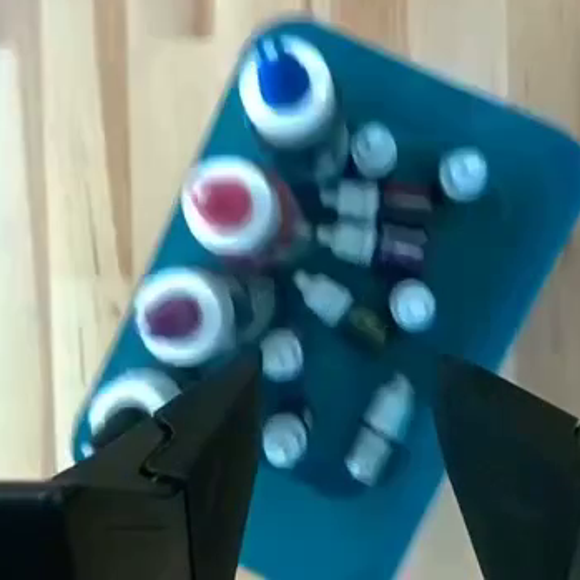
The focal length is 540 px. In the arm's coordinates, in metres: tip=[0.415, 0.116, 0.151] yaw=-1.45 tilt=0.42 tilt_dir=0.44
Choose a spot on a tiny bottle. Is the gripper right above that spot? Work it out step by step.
Tiny bottle: at (349, 316)
Going straight down, the gripper lands at: (374, 344)
Gap right in the image ≈ -0.011 m
Gap up in the image ≈ 0.012 m
Image right, in the arm's axes = (cos(yaw), sin(yaw)) = (cos(-1.45), sin(-1.45)) = (0.121, -0.993)
Image up, in the arm's axes = (-sin(yaw), cos(yaw)) = (0.993, 0.121)
Move = gap right · image right + gap up · image up = -0.011 · (0.121, -0.993) + 0.012 · (0.993, 0.121) = (0.011, 0.012) m
Goal = tip + move = (0.415, 0.116) + (0.011, 0.012) = (0.426, 0.128) m
Distance to move = √(0.011² + 0.012²) = 0.016 m
Lined up (within 0.02 m)? 0.016 < 0.02, so yes
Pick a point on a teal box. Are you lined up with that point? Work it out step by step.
Teal box: at (331, 529)
Going straight down, the gripper lands at: (374, 344)
Gap right in the image ≈ -0.018 m
Gap up in the image ≈ -0.076 m
Image right, in the arm's axes = (cos(yaw), sin(yaw)) = (cos(-1.45), sin(-1.45)) = (0.121, -0.993)
Image up, in the arm's axes = (-sin(yaw), cos(yaw)) = (0.993, 0.121)
Move = gap right · image right + gap up · image up = -0.018 · (0.121, -0.993) + (-0.076) · (0.993, 0.121) = (-0.078, 0.009) m
Goal = tip + move = (0.415, 0.116) + (-0.078, 0.009) = (0.337, 0.125) m
Distance to move = √((-0.078)² + 0.009²) = 0.079 m
Lined up (within 0.02 m)? 0.079 ≥ 0.02, so no
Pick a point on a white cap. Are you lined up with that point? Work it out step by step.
White cap: at (464, 167)
Going straight down, the gripper lands at: (374, 344)
Gap right in the image ≈ 0.035 m
Gap up in the image ≈ 0.067 m
Image right, in the arm's axes = (cos(yaw), sin(yaw)) = (cos(-1.45), sin(-1.45)) = (0.121, -0.993)
Image up, in the arm's axes = (-sin(yaw), cos(yaw)) = (0.993, 0.121)
Move = gap right · image right + gap up · image up = 0.035 · (0.121, -0.993) + 0.067 · (0.993, 0.121) = (0.071, -0.027) m
Goal = tip + move = (0.415, 0.116) + (0.071, -0.027) = (0.486, 0.089) m
Distance to move = √(0.071² + (-0.027)²) = 0.076 m
Lined up (within 0.02 m)? 0.076 ≥ 0.02, so no
